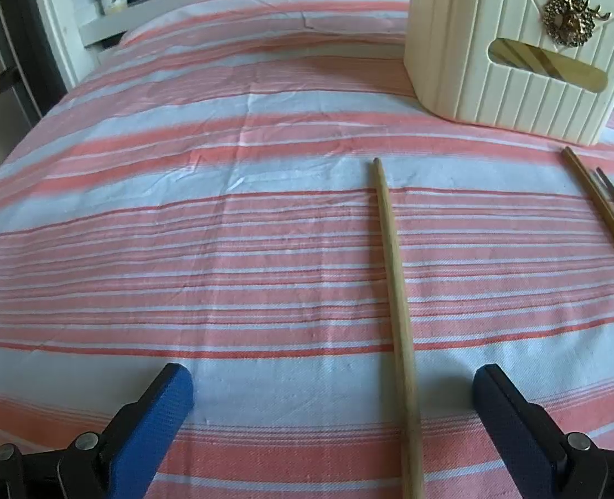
- the single chopstick located at (397,305) z-depth: 12 cm
- camera-to-white ribbed box located at (521,56) distance: 16 cm
- depth order the point at (75,290) vs the point at (171,56) - farther: the point at (171,56)
- distance from camera to the point at (93,266): 15 cm
- the single chopstick located at (397,305) to the point at (281,231) dist: 6 cm
